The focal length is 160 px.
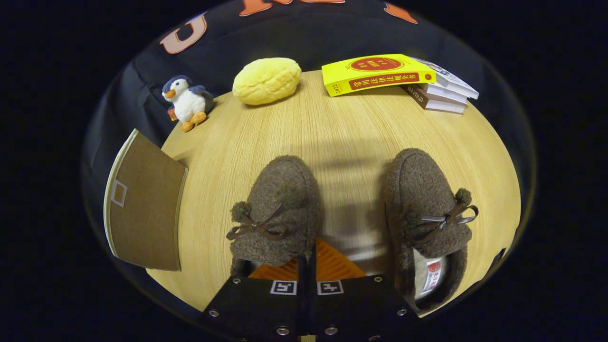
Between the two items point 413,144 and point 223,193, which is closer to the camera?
point 413,144

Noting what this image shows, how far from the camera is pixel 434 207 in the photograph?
4.02 inches

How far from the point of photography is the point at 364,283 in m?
0.064

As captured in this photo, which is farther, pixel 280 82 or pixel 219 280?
pixel 280 82

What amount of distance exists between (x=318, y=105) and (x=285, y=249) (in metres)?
0.302

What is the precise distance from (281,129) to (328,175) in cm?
14.1

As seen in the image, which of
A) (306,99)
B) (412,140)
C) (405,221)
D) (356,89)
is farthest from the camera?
(306,99)

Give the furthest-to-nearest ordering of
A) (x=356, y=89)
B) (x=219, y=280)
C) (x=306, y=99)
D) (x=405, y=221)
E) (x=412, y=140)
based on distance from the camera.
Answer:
(x=306, y=99), (x=356, y=89), (x=412, y=140), (x=219, y=280), (x=405, y=221)

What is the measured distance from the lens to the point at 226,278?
159mm

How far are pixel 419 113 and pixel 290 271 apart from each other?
1.196ft

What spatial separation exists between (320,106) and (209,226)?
0.329 metres

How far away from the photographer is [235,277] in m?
0.068

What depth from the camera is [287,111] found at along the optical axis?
30.1 cm

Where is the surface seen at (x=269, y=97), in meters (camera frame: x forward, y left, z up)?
(0.298, 0.089, 0.206)

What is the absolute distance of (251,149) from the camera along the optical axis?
10.48 inches

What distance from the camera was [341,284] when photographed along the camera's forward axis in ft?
0.217

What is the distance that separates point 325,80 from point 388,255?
381 millimetres

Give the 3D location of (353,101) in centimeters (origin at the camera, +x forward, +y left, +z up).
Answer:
(28.1, -9.3, 18.0)

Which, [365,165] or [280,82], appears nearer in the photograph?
[365,165]

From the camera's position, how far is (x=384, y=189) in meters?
0.183

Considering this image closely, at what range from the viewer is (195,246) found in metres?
0.192

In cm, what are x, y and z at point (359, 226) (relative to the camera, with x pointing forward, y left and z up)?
(16.7, -5.9, -6.6)
